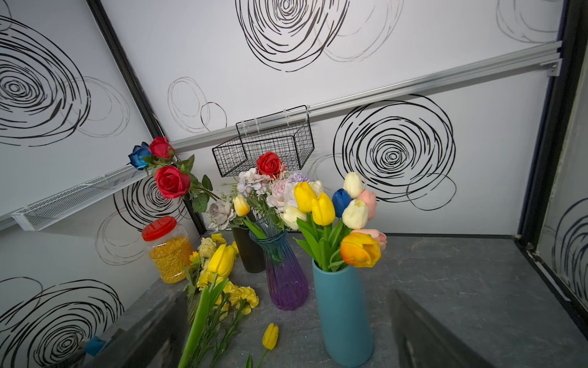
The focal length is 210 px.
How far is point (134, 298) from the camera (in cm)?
77.6
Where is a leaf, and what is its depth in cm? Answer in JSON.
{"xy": [207, 184], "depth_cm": 51.4}
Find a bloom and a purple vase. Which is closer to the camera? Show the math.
Bloom: pixel (360, 248), depth ≈ 19.6 cm
Purple vase: pixel (286, 279), depth ≈ 50.1 cm
Compare the depths: 19.6 < 50.1
Answer: bloom
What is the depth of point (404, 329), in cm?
8.3
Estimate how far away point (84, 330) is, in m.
0.647
